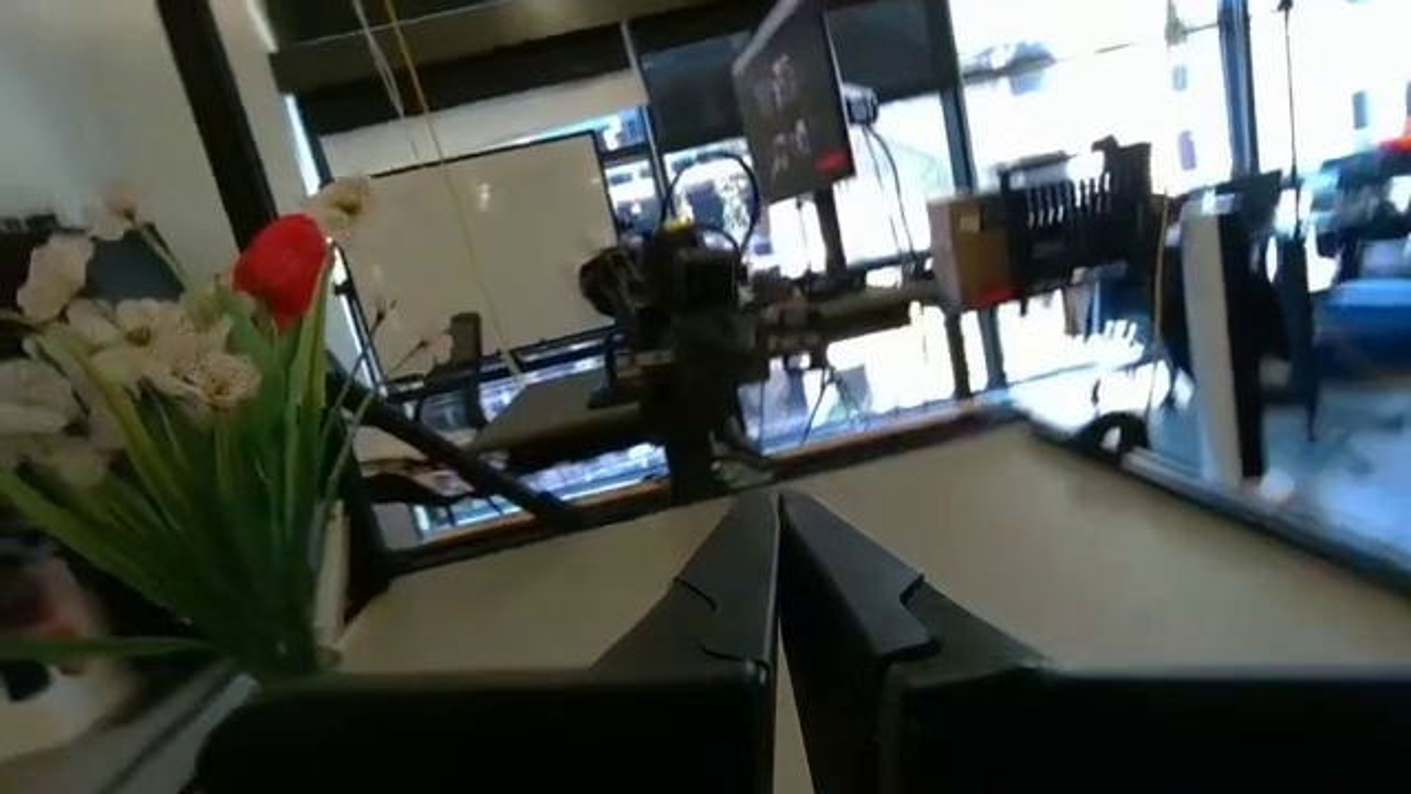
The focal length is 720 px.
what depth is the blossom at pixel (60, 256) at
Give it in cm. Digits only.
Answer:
26.4
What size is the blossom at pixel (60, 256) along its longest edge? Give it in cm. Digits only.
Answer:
3.3
